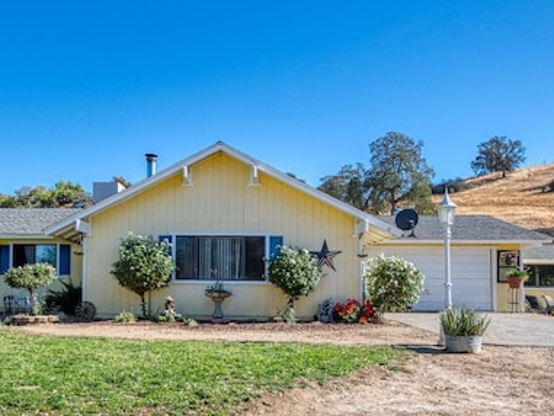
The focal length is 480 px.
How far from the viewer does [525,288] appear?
2013 cm

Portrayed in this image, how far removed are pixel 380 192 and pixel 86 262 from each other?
3662cm

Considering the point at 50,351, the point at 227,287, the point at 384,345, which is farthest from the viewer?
the point at 227,287

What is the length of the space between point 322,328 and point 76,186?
36.8 m

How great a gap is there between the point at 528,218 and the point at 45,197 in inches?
1698

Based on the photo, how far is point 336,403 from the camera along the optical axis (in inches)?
190

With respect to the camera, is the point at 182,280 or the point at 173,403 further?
the point at 182,280

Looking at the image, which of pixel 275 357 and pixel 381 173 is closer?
pixel 275 357

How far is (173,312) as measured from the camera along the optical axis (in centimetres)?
1181

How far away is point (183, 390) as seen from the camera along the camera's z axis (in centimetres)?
485

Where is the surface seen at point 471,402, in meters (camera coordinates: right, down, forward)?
(1.99, 2.02, 5.10)

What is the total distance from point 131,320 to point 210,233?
2971 millimetres

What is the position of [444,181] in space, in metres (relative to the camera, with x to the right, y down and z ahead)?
(24.28, -3.76, 74.56)

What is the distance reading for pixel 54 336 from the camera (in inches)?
339

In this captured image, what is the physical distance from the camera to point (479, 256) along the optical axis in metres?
17.6

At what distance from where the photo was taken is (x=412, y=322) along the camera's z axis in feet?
41.8

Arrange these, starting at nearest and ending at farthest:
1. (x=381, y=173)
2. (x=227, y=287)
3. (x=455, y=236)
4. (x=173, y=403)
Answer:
(x=173, y=403), (x=227, y=287), (x=455, y=236), (x=381, y=173)

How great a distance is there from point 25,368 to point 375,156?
43.3 m

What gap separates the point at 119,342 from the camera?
26.2 ft

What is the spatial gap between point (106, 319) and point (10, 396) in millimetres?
7752

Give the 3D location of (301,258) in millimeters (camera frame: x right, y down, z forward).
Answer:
(567, 1250, 11829)

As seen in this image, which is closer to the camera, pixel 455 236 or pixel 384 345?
pixel 384 345

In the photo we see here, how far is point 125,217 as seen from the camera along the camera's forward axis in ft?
40.3
